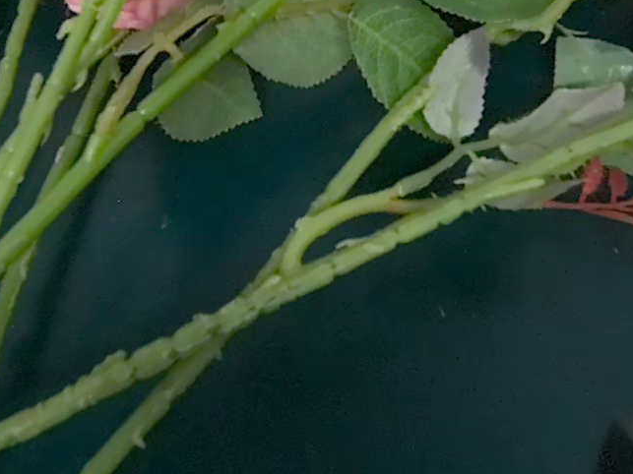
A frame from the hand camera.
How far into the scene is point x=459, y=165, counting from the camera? From the lens, point x=459, y=165 is about 19.1 centimetres away.
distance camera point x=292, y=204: The depth at point x=292, y=204 is 18.7 centimetres.
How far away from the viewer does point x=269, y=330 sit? Measured from the camera, point x=269, y=330 is 17.2 centimetres away.
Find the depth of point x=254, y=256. The camera is separated from point x=254, y=256 by 17.9 centimetres.
